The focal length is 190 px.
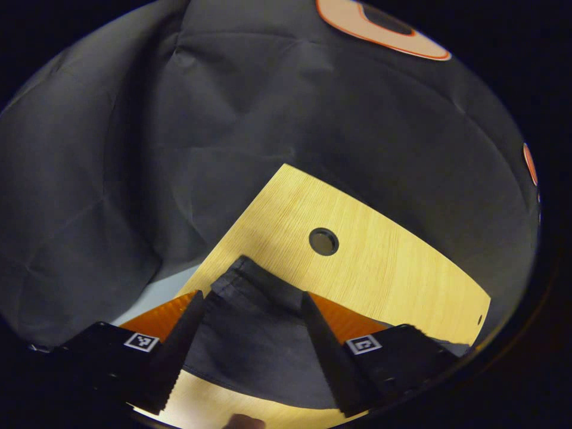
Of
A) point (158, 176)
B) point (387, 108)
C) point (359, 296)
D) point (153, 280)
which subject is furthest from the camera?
point (153, 280)

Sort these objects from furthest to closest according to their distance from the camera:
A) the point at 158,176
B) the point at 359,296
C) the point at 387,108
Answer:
the point at 158,176
the point at 359,296
the point at 387,108

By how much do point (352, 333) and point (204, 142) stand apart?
1.634 feet

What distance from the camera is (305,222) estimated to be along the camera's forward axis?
334 millimetres

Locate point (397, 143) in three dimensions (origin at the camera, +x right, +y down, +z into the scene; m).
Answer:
(0.179, -0.124, 0.243)

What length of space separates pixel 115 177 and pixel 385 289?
2.048ft

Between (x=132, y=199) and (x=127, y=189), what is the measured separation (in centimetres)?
4.3

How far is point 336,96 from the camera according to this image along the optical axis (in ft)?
0.777

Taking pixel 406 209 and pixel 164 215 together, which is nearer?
pixel 406 209

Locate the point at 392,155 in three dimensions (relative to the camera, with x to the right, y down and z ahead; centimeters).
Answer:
(17.7, -10.6, 26.3)

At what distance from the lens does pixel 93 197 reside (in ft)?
0.854

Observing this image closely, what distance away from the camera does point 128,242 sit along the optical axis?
42.9 centimetres

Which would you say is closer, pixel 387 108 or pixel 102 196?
pixel 387 108

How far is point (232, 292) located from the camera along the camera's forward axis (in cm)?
22.3

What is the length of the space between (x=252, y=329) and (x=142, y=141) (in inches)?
19.16

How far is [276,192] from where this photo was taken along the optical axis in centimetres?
36.0

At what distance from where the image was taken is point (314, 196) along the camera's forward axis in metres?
0.375

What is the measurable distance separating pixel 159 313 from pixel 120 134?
1.348 feet

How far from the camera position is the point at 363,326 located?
0.092 meters

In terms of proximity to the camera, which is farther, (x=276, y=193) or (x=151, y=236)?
(x=151, y=236)

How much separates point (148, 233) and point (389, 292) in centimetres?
69.4

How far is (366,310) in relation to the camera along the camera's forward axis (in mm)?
261

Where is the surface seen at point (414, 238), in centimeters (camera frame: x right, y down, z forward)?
(30.8, 6.1, 37.5)
